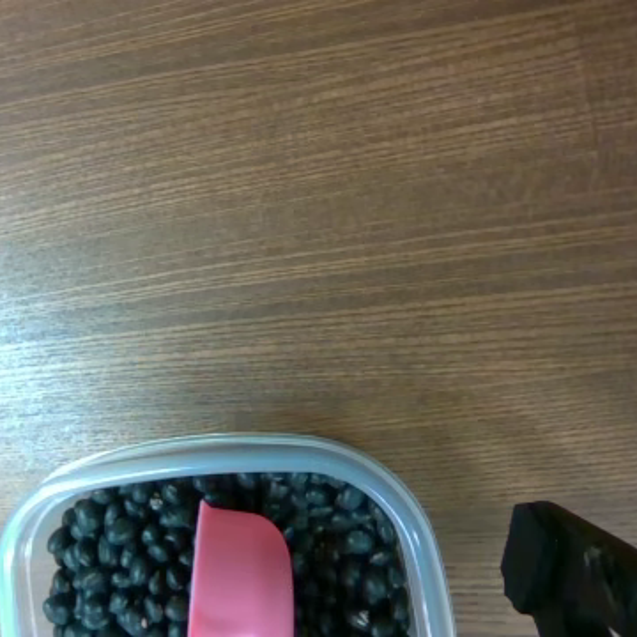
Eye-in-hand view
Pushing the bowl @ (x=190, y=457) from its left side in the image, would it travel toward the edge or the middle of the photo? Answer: The middle
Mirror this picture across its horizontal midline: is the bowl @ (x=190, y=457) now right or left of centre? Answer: Left
